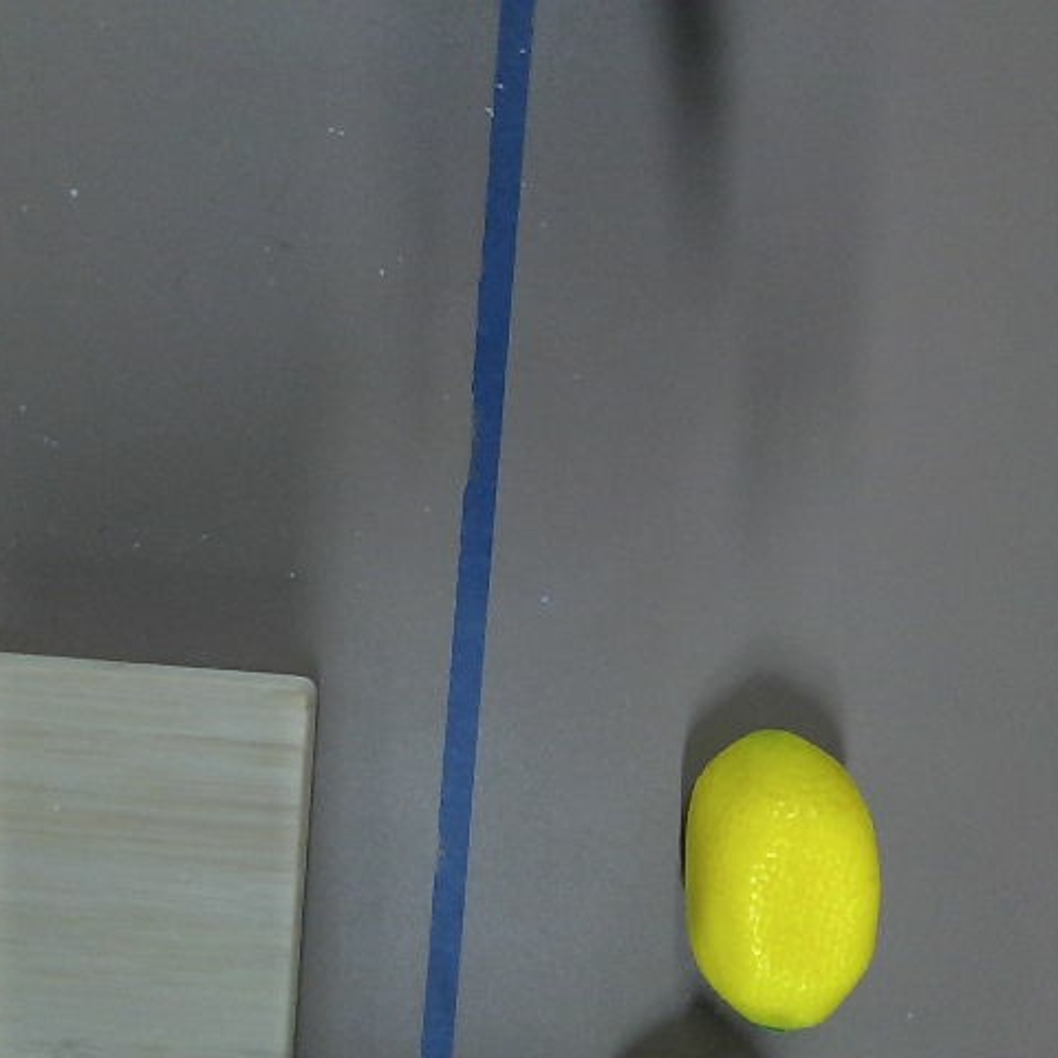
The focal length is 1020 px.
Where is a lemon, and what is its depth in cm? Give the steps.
Position in the image: (781, 836)
Edge pixels: (686, 879), (878, 879)
Size in pixels = 878 - 686 = 192 px
Real size ≈ 5.4 cm
Depth = focal length × real size / size in pixels = 1020 × 5.4 / 192 = 28.7 cm
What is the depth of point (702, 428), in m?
0.314
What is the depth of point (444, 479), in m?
0.312
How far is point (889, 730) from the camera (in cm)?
32.5
